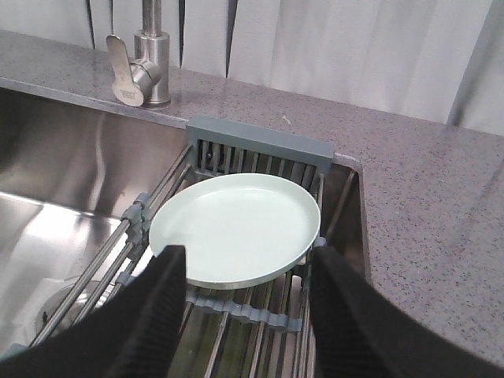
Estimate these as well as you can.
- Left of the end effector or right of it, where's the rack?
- right
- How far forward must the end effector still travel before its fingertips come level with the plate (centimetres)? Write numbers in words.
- twenty-nine centimetres
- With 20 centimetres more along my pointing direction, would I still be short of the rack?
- yes
